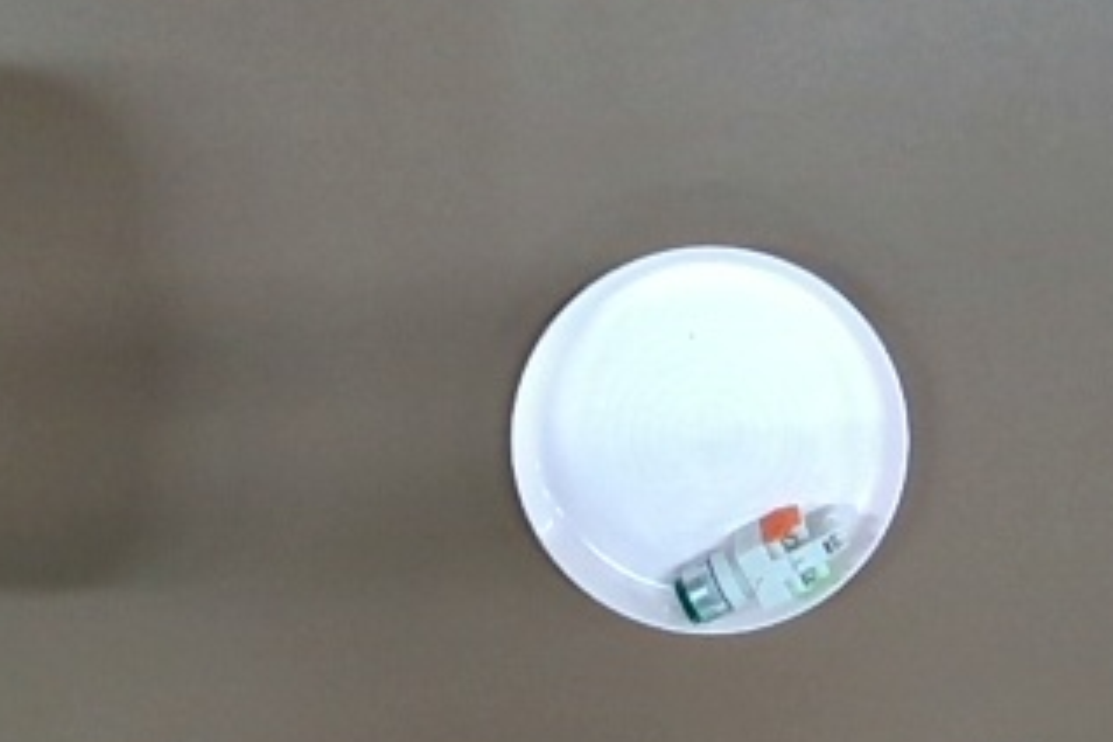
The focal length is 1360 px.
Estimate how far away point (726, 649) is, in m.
0.660
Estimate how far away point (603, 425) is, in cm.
64.5
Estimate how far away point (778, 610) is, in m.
0.633
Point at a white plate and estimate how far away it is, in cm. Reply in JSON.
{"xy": [712, 386], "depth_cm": 64.1}
